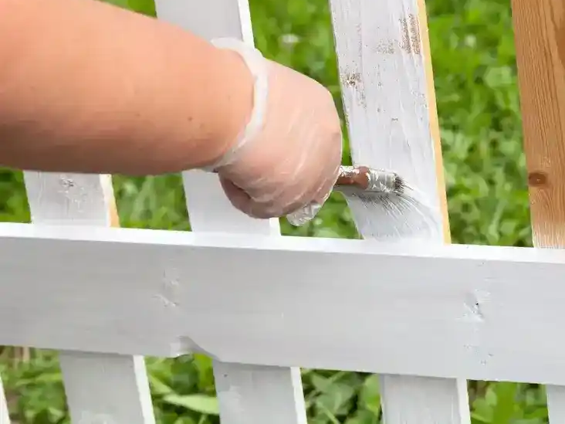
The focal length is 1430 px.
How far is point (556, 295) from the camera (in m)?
1.145
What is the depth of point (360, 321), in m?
1.207
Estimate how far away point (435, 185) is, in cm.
116.7
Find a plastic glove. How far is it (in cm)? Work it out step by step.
Pixel: (282, 142)
Endpoints: (279, 65), (284, 215)
Size in the image = √((284 − 279)² + (215 − 65)²) = 150 px
Actual size ≈ 10.5 cm
Distance = focal length × actual size / size in the image = 1430 × 10.5 / 150 = 100.1 cm
